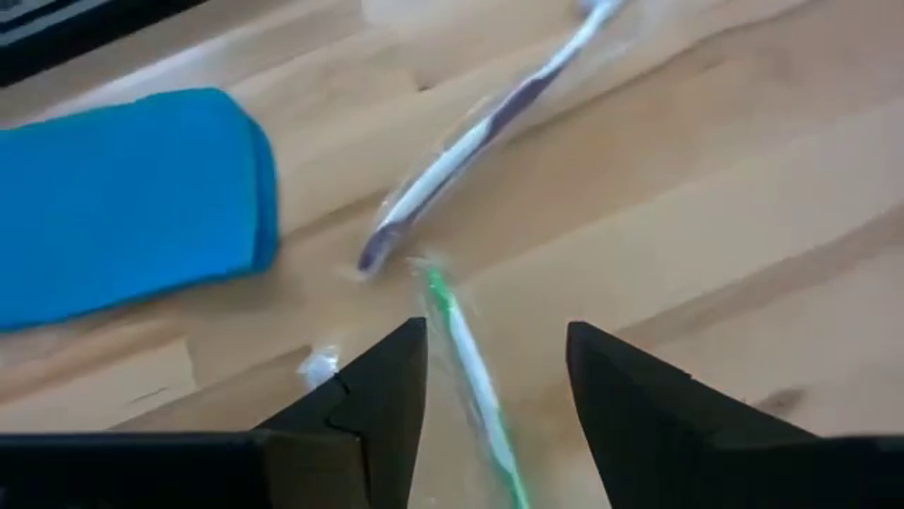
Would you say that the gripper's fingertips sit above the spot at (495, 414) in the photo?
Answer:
Yes.
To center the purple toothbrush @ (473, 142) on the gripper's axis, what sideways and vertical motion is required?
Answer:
Left by 0.1 in, then up by 1.4 in.
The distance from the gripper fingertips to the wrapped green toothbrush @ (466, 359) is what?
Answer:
~3.1 in.
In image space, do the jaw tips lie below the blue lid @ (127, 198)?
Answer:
Yes.
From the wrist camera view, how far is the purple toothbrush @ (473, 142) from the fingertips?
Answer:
~4.3 in.
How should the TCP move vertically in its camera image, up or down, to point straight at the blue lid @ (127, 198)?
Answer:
Up.
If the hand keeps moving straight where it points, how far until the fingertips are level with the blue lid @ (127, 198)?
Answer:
~4.2 in.
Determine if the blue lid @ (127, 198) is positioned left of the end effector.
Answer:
Yes.
